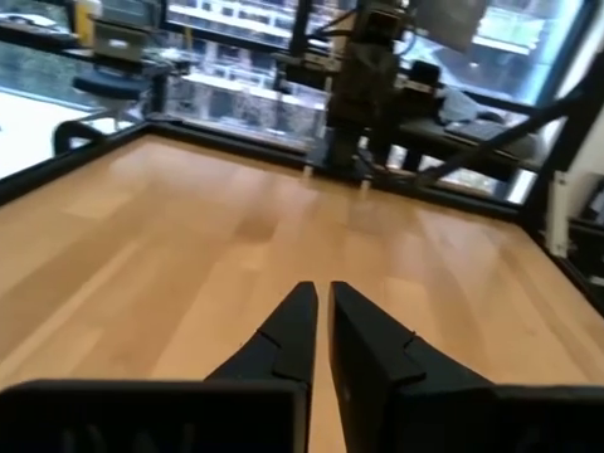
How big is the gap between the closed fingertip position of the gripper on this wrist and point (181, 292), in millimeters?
284

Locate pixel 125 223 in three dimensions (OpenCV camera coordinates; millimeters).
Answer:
(-201, -3, 454)

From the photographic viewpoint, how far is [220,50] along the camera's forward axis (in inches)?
133.72

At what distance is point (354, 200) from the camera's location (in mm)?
682

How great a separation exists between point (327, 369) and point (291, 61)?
3.440 ft

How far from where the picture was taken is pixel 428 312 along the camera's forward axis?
430mm

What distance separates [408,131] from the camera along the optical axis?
1.060 meters

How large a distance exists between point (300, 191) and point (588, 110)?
0.474 meters

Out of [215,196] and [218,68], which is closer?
[215,196]

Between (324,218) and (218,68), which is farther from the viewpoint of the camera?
(218,68)

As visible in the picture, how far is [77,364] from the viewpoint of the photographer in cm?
27.1

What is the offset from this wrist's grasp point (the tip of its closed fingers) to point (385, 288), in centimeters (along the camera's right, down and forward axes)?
(8.6, 4.9, 34.4)

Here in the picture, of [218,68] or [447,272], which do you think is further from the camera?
[218,68]

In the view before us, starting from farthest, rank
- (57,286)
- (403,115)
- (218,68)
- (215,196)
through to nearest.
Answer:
(218,68) > (403,115) > (215,196) > (57,286)

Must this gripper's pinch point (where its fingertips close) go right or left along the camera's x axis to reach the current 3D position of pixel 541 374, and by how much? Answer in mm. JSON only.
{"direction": "right", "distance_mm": 216}

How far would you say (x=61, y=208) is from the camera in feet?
1.477

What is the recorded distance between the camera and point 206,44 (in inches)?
132.69

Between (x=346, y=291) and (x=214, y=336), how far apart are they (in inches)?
10.06

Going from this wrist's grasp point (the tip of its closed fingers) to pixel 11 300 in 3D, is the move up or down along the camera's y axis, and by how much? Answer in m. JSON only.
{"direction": "down", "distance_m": 0.038}

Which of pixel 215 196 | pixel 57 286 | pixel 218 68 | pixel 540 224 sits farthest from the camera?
pixel 218 68

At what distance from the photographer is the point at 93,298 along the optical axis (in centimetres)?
33.1

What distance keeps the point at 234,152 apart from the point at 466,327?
520mm

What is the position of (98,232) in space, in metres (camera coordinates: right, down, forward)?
(-0.217, 0.006, 0.425)

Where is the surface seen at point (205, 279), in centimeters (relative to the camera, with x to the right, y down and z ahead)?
(-9.4, 5.2, 39.2)

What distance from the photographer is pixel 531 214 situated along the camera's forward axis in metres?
0.746

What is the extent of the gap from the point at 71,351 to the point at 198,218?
0.247 meters

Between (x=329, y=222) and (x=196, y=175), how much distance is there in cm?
21.9
